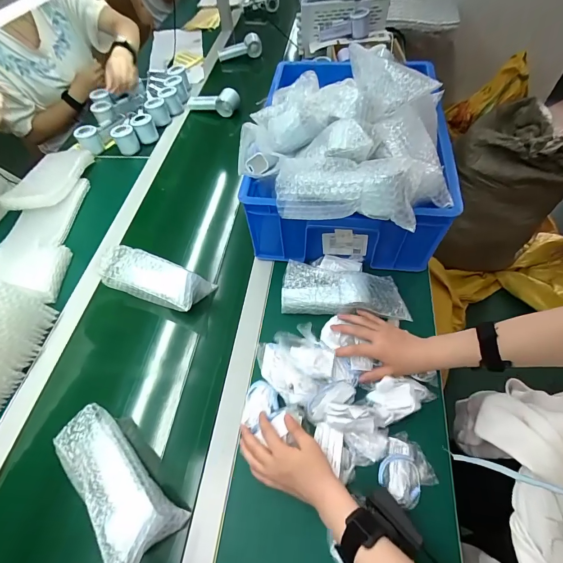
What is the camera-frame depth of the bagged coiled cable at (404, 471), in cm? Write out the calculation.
Edges: (389, 437), (437, 484)
Physical span parallel to the image plane ≈ 9.2 cm
Span in pixels = √((437 - 389)² + (484 - 437)²) = 67 px
Focal length ≈ 320 px
Distance from the camera = focal length × physical span / span in pixels = 320 × 9.2 / 67 = 43.9 cm
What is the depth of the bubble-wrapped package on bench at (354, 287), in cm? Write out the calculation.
Edges: (281, 288), (400, 294)
Physical span parallel to the image plane ≈ 20.7 cm
Span in pixels = √((400 - 281)² + (294 - 288)²) = 119 px
Distance from the camera = focal length × physical span / span in pixels = 320 × 20.7 / 119 = 55.7 cm
